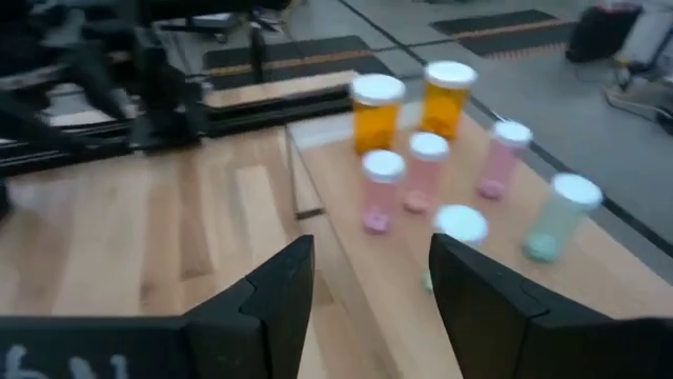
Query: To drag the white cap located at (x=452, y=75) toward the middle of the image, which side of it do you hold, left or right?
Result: left
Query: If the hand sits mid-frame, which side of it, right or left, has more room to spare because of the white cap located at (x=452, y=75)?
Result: left
